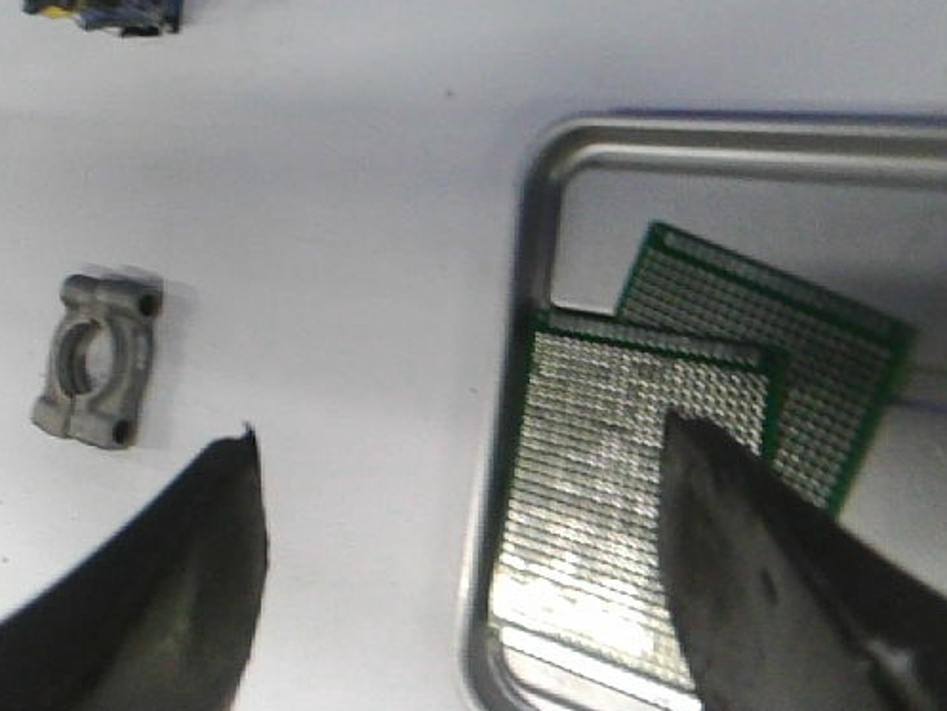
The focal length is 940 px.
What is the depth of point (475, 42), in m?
0.254
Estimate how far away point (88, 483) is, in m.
0.311
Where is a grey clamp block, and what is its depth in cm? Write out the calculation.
Location: (86, 406)
Edge pixels: (80, 438), (118, 277)
Size in the image = √((118 − 80)² + (438 − 277)²) = 165 px
True size ≈ 5.2 cm
Depth = focal length × true size / size in the image = 940 × 5.2 / 165 = 29.6 cm
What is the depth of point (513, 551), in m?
0.225
